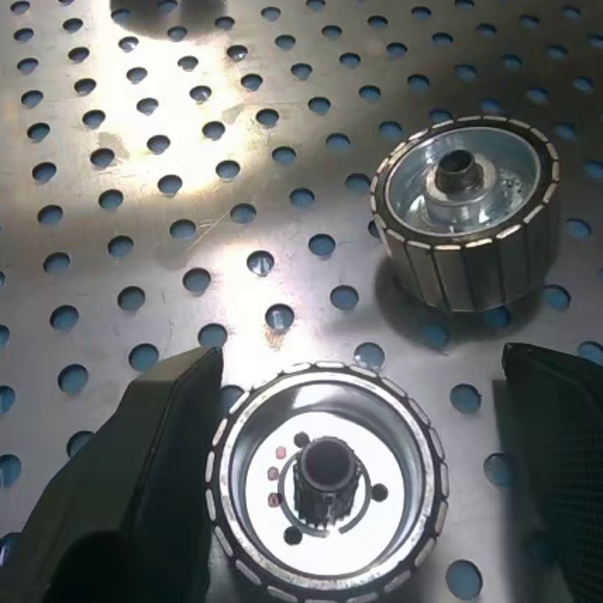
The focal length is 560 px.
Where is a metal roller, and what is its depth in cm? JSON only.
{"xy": [464, 193], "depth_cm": 10.7}
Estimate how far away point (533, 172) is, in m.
0.11
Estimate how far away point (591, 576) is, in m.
0.08
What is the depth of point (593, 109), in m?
0.15
